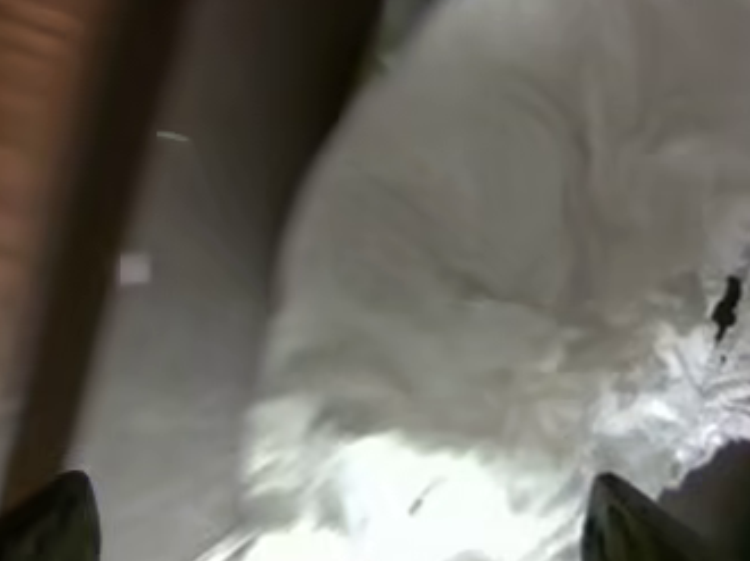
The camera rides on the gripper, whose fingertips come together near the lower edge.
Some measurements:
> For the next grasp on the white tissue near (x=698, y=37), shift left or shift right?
right
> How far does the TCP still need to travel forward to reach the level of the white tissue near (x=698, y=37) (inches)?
3.0 inches
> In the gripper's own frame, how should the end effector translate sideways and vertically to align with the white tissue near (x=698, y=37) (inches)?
right 2.8 inches, up 2.1 inches
